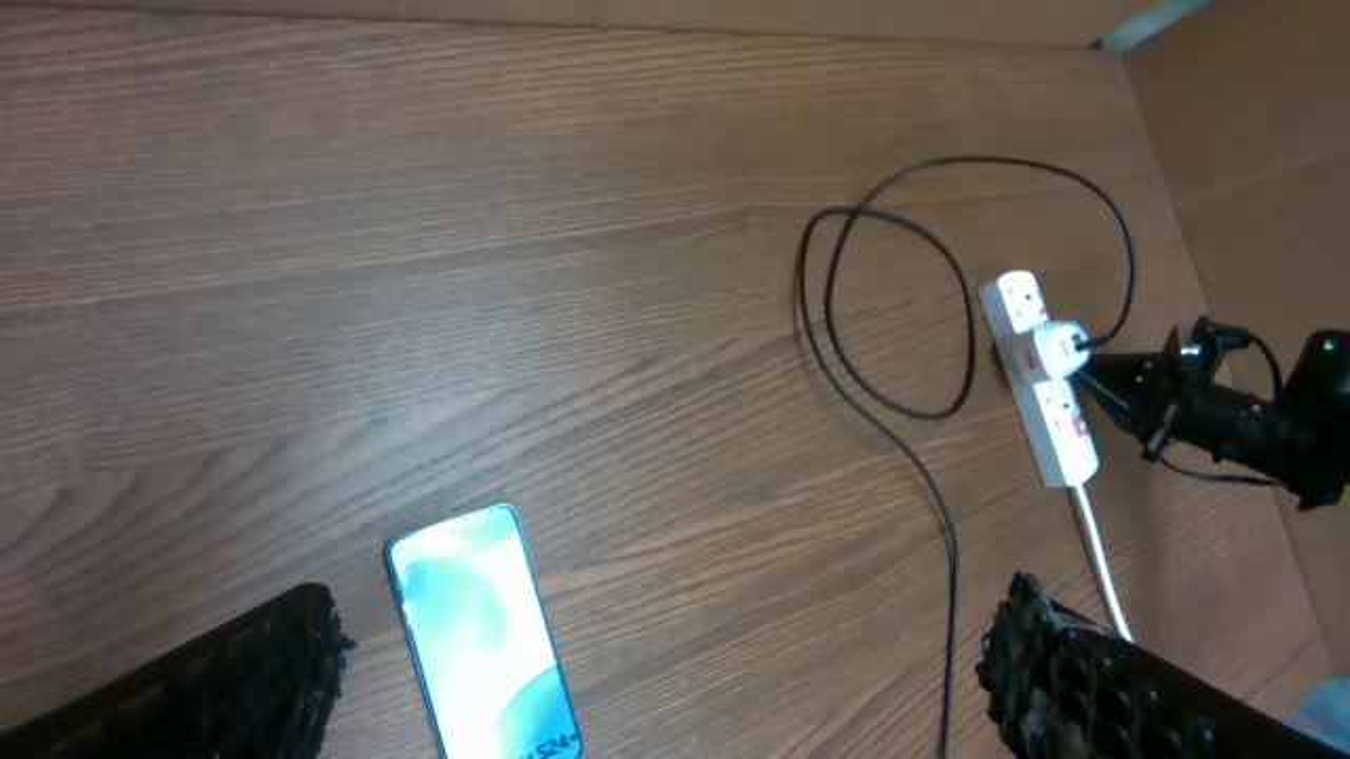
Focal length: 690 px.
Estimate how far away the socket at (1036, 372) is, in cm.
64.6
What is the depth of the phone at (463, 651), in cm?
37.8
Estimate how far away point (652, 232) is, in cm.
50.8
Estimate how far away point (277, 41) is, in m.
0.41
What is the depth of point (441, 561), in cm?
39.3
